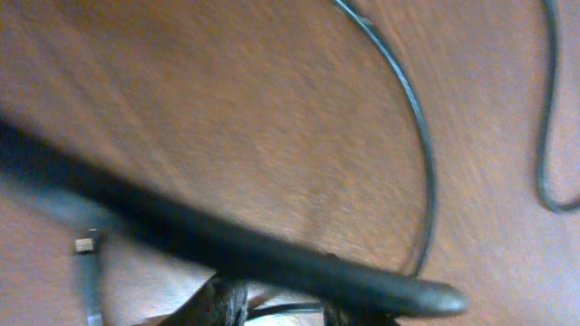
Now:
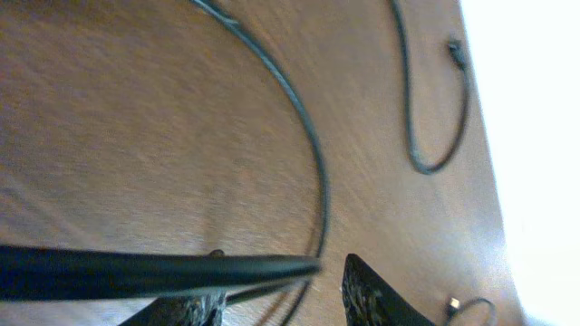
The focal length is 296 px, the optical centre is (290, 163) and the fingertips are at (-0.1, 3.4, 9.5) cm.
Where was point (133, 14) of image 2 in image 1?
[276, 11]
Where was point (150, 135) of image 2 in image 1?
[272, 128]
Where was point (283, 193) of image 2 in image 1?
[386, 206]
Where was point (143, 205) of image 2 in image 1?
[256, 195]
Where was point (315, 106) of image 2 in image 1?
[436, 117]
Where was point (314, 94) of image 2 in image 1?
[436, 103]
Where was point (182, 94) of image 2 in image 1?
[306, 91]
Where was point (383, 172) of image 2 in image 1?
[501, 201]
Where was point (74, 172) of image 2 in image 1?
[204, 154]
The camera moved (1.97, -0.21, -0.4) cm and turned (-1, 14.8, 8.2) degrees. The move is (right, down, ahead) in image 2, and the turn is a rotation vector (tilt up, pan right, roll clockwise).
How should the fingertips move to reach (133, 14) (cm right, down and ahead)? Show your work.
Same point in image 1: (276, 11)
Lens distortion: small
Without the rotation = (276, 11) rotated by (1, -14.8, -8.2) degrees = (172, 5)
Shift in x = 172 - 133 = 39 px
Pixels from centre = 172 - 290 = -118 px
Depth = (focal length * move right - pixels from centre * move ahead) / shift = (296 * 1.97 - (-118) * (-0.4)) / 39 = (583.12 - 47.2) / 39 = 535.92 / 39 = 13.7 cm
Right of the camera ~ -7.4 cm
Down from the camera ~ -7.0 cm
Offset = (right, down, depth) - fingertips = (-7.4, -7.0, 13.7) - (-0.1, 3.4, 9.5) = (-7.3, -10.4, 4.2) cm
Would closing now pinch that exact spot? no
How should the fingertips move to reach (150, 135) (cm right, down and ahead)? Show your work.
Same point in image 1: (272, 128)
Lens distortion: small
Without the rotation = (272, 128) rotated by (1, -14.8, -8.2) degrees = (187, 130)
Shift in x = 187 - 150 = 37 px
Pixels from centre = 187 - 290 = -103 px
Depth = (focal length * move right - pixels from centre * move ahead) / shift = (296 * 1.97 - (-103) * (-0.4)) / 37 = (583.12 - 41.2) / 37 = 541.92 / 37 = 14.6 cm
Right of the camera = (x - centre x) * depth / focal length = (150 - 290) * 14.6 / 296 = -6.9 cm
Down from the camera = (y - centre y) * depth / focal length = (135 - 163) * 14.6 / 296 = -1.4 cm
Offset = (right, down, depth) - fingertips = (-6.9, -1.4, 14.6) - (-0.1, 3.4, 9.5) = (-6.8, -4.8, 5.1) cm
Would closing now pinch that exact spot? no
